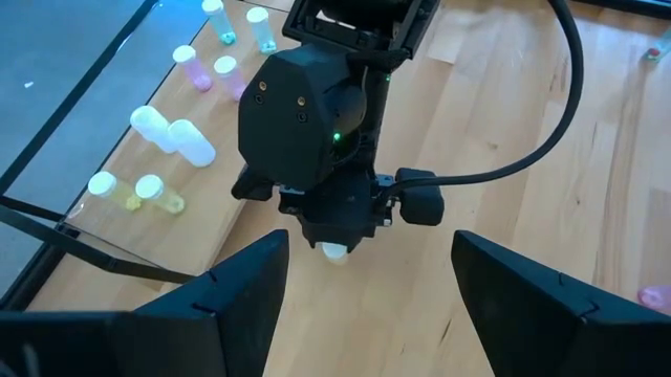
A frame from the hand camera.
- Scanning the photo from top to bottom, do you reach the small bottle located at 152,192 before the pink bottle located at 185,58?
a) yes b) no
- b)
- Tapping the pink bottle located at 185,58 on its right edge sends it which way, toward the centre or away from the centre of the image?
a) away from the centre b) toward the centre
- a)
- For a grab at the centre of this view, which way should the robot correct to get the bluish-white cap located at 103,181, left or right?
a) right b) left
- b)
